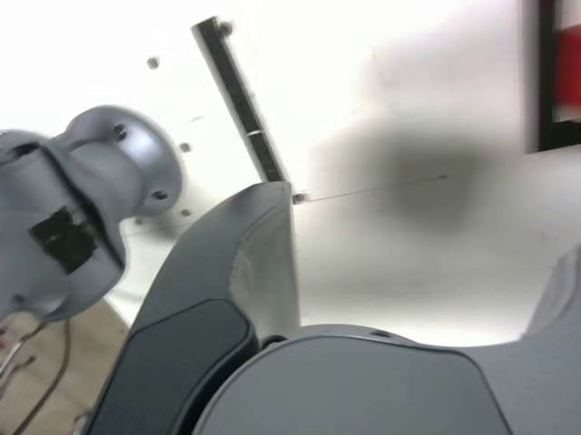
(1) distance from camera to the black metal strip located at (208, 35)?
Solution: 24 cm.
